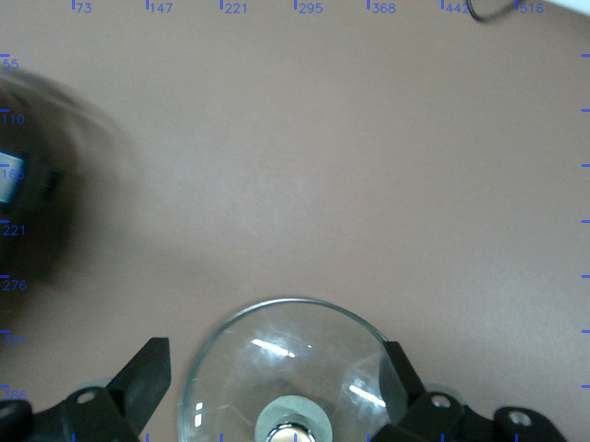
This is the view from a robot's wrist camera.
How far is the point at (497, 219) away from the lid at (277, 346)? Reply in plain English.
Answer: About 26.3 cm.
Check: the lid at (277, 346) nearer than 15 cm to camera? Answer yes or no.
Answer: No
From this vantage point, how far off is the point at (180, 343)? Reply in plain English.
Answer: It's roughly 37.8 cm from the lens.
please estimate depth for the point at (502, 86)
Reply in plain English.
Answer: Roughly 38.2 cm.
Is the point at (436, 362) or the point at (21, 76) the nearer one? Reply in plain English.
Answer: Going with the point at (436, 362).
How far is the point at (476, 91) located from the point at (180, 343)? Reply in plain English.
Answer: It's about 41.7 cm.
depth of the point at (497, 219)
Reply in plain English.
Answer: Looks like 36.7 cm.
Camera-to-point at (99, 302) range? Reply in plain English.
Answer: The depth is 38.9 cm.
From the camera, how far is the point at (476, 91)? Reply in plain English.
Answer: Around 38.3 cm.
